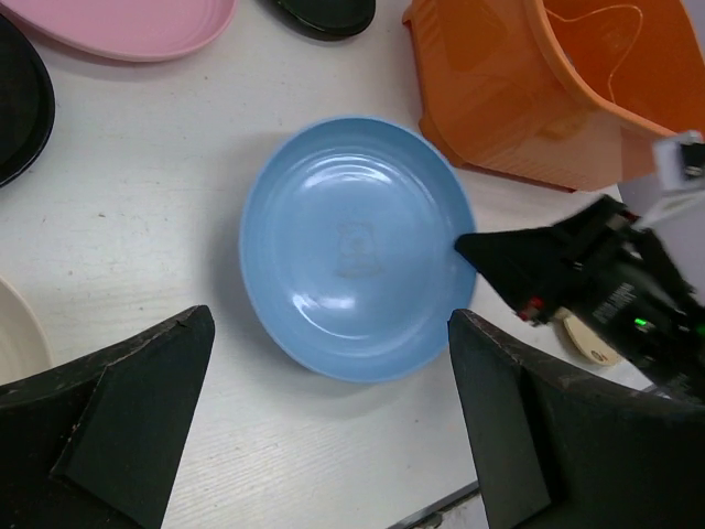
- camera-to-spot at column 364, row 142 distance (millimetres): 336
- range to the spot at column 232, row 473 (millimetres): 290
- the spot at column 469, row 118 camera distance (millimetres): 423
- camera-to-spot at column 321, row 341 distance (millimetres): 313
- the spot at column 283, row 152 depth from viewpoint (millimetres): 297
